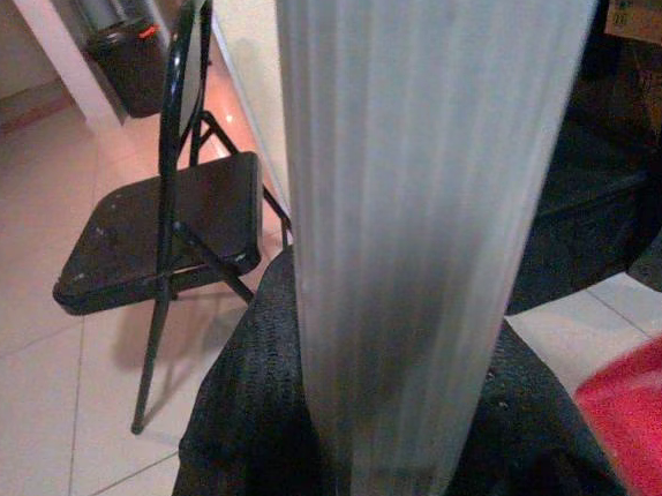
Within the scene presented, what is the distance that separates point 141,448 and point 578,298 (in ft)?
3.068

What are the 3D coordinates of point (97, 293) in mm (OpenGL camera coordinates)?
(-392, -77, -763)

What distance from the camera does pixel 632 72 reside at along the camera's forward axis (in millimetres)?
847

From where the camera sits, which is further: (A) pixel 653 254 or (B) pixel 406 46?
(A) pixel 653 254

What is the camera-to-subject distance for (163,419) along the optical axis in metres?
0.961

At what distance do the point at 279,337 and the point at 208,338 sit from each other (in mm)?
1103

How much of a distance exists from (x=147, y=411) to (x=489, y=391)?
1067 millimetres

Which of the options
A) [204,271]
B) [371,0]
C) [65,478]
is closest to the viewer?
[371,0]

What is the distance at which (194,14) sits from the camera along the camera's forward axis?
671 millimetres

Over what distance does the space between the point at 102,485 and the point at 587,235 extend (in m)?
1.038

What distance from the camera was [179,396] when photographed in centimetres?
99.6

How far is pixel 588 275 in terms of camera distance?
3.056ft

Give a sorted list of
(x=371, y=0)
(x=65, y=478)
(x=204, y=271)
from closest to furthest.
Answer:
(x=371, y=0)
(x=204, y=271)
(x=65, y=478)

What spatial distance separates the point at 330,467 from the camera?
0.201 ft

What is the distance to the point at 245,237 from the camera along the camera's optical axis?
773 millimetres

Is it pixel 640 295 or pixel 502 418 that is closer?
pixel 502 418

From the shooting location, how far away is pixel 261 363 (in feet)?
0.200

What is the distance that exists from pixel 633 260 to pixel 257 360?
105.6cm

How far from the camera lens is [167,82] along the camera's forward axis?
599 mm

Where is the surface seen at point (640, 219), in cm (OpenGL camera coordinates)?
(58.2, 5.3, -87.1)

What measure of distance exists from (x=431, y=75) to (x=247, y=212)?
798 millimetres

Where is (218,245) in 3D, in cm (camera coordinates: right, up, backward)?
(-18.9, 0.4, -76.7)

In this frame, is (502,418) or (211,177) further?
(211,177)
